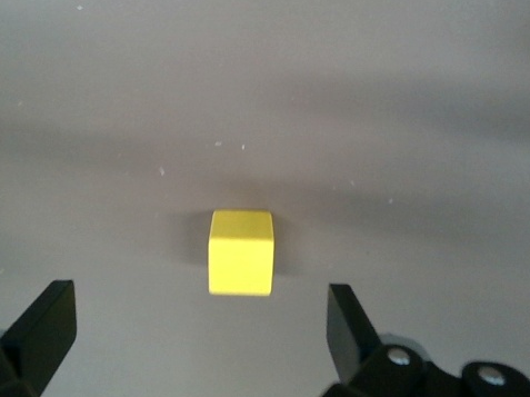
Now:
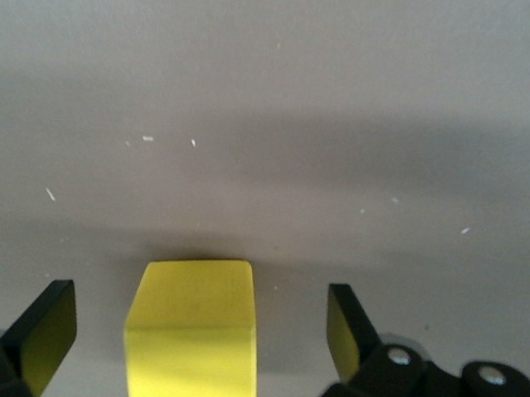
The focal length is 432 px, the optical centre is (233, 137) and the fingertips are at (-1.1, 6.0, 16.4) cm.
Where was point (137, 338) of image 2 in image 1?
[217, 246]
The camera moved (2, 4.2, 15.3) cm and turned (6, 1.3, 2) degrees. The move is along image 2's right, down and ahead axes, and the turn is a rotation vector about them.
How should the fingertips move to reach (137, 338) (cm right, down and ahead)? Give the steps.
Match in image 1: (217, 246)
Lens distortion: small
With the camera's turn undone = (217, 246) rotated by (-6, -1.3, -2) degrees = (211, 296)
Shift in x = 211 − 137 = 74 px
Pixels from centre = 211 − 233 = -22 px
Depth = (focal length × move right − pixels from centre × move ahead) ÷ shift = (432 × 2 − (-22) × 15.3) ÷ 74 = (864 − (-336.6)) ÷ 74 = 1200.6 ÷ 74 = 16.2 cm
Right of the camera = (x − centre x) × depth ÷ focal length = (137 − 233) × 16.2 ÷ 432 = -3.6 cm
Down from the camera = (y − centre y) × depth ÷ focal length = (338 − 137) × 16.2 ÷ 432 = 7.5 cm
Offset = (right, down, depth) − fingertips = (-3.6, 7.5, 16.2) − (-1.1, 6.0, 16.4) = (-2.5, 1.5, -0.2) cm
Between the fingers? maybe
